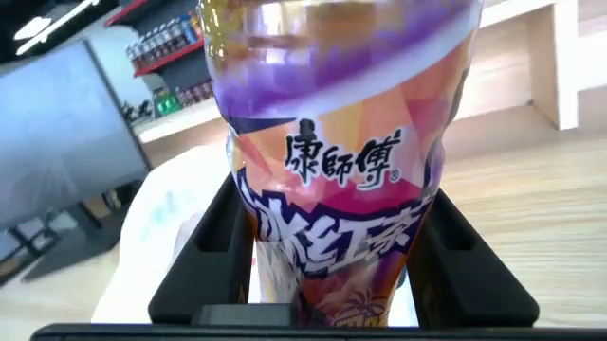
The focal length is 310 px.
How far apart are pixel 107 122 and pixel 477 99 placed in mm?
685

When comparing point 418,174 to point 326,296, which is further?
point 326,296

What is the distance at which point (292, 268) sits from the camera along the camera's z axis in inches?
3.48

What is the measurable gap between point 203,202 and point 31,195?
434 mm

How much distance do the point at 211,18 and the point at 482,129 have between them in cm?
54.5

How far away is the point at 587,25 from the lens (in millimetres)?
388

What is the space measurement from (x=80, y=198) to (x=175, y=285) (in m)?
0.746

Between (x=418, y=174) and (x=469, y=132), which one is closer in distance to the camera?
(x=418, y=174)

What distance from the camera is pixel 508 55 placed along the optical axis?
0.461m

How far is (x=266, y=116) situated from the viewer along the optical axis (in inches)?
2.52

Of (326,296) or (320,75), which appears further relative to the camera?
(326,296)

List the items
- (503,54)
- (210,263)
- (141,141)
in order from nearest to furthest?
(210,263)
(503,54)
(141,141)

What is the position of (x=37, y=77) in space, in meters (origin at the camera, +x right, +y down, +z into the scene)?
(-0.482, -0.171, 0.570)

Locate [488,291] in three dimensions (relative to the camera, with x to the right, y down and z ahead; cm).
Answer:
(4.1, 2.6, 6.8)

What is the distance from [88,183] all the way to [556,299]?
77.4cm

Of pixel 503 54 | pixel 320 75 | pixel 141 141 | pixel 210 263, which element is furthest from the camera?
pixel 141 141

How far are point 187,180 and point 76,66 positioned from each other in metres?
0.315

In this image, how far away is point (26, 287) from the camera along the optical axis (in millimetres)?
647

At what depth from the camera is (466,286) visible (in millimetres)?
69

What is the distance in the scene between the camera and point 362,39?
0.052 m

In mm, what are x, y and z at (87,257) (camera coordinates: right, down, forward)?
(-442, 180, 646)

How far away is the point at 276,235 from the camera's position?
8.4 centimetres

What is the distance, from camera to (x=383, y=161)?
66 mm
